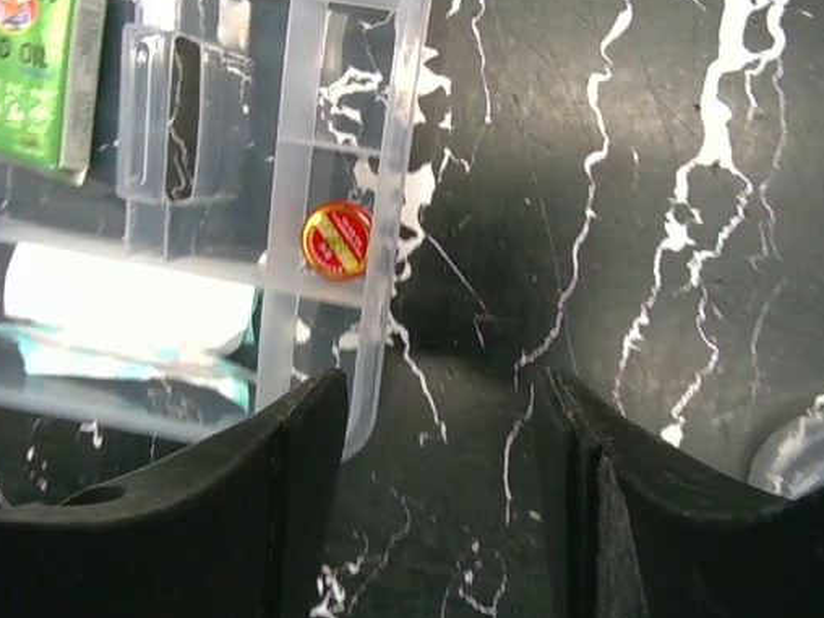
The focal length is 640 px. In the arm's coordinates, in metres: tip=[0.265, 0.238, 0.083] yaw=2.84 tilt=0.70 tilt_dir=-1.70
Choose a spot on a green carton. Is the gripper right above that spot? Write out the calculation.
Green carton: pixel (34, 21)
Where the gripper would land: (472, 317)
Error right in the picture ≈ -0.128 m
Error up in the picture ≈ 0.091 m
Picture right, in the arm's axes = (cos(yaw), sin(yaw)) = (cos(2.84), sin(2.84)) = (-0.955, 0.297)
Picture up, in the arm's axes = (-sin(yaw), cos(yaw)) = (-0.297, -0.955)
Move = error right × picture right + error up × picture up = -0.128 × (-0.955, 0.297) + 0.091 × (-0.297, -0.955) = (0.095, -0.125) m
Target = tip + move = (0.265, 0.238) + (0.095, -0.125) = (0.360, 0.113) m
Length of the move = √(0.095² + (-0.125)²) = 0.157 m
Lined up (within 0.02 m)? 0.157 ≥ 0.02, so no
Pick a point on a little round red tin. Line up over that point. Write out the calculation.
Little round red tin: pixel (336, 232)
Where the gripper would land: (472, 317)
Error right in the picture ≈ -0.043 m
Error up in the picture ≈ 0.028 m
Picture right, in the arm's axes = (cos(yaw), sin(yaw)) = (cos(2.84), sin(2.84)) = (-0.955, 0.297)
Picture up, in the arm's axes = (-sin(yaw), cos(yaw)) = (-0.297, -0.955)
Move = error right × picture right + error up × picture up = -0.043 × (-0.955, 0.297) + 0.028 × (-0.297, -0.955) = (0.033, -0.040) m
Target = tip + move = (0.265, 0.238) + (0.033, -0.040) = (0.298, 0.198) m
Length of the move = √(0.033² + (-0.040)²) = 0.052 m
Lined up before moving (within 0.02 m)? 0.052 ≥ 0.02, so no
